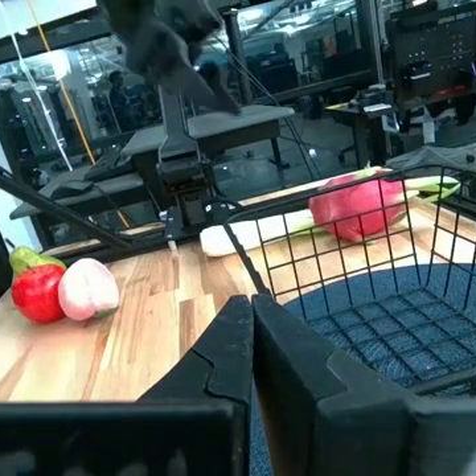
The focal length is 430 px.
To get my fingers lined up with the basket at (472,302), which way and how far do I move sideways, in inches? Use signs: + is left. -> -9.2
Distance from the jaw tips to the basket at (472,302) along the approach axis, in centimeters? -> 26.0
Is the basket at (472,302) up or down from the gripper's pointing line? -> down
